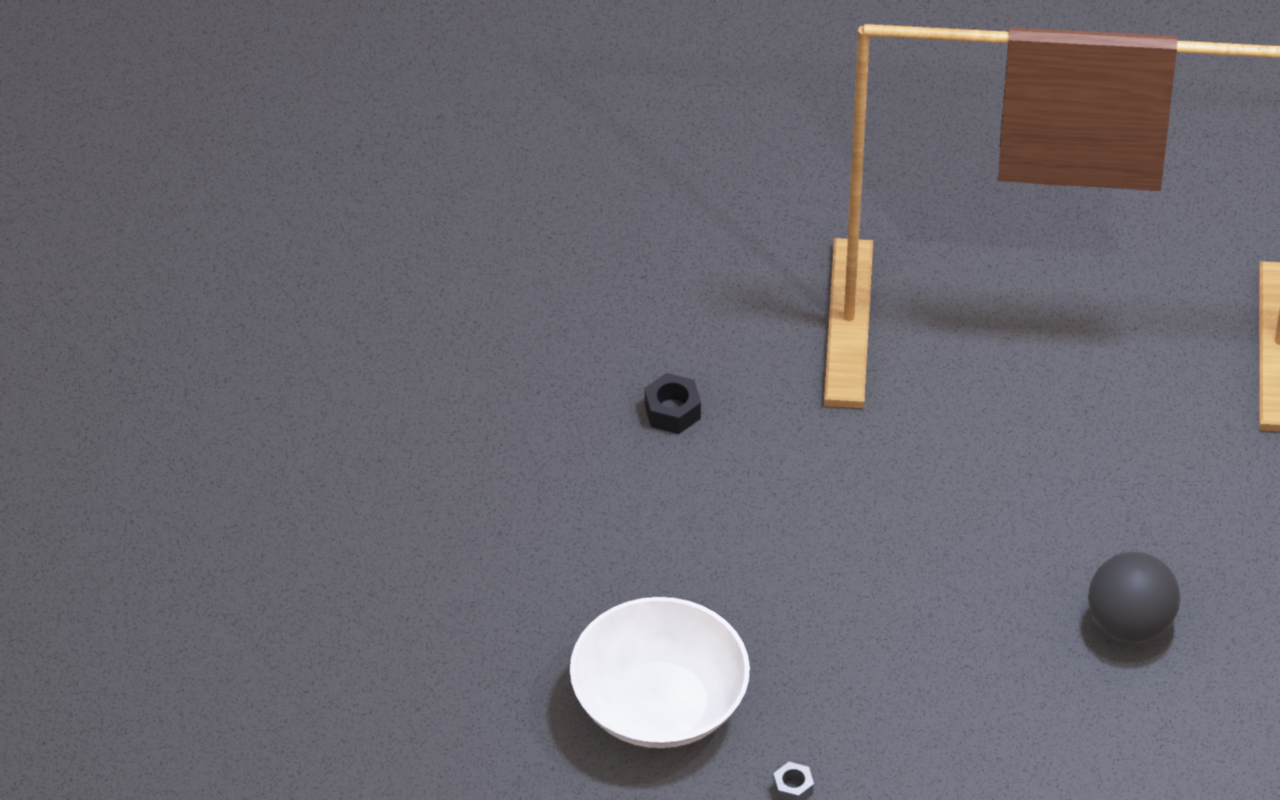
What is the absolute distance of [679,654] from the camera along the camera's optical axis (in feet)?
13.323

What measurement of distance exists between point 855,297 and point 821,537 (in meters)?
0.206

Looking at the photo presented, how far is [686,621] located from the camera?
13.303 ft

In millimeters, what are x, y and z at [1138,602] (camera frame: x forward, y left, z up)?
(4032, -359, -146)

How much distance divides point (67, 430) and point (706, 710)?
544 mm

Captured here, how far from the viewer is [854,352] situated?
423.7cm

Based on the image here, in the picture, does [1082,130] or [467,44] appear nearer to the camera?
[1082,130]

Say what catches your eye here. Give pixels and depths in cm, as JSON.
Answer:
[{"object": "bowl", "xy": [659, 671], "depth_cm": 405.8}, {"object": "nut", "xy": [672, 391], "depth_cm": 421.5}]

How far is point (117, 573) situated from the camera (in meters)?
4.117

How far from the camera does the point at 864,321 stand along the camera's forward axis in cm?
425.6

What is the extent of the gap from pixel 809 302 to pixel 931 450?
0.169 meters

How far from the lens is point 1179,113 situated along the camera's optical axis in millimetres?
4407

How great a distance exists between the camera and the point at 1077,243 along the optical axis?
14.179 feet

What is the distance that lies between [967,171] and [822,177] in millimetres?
113

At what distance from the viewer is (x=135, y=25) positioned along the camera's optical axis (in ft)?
14.636

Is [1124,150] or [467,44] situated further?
[467,44]

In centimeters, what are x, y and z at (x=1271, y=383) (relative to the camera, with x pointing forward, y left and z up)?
(421.9, -47.5, 1.2)
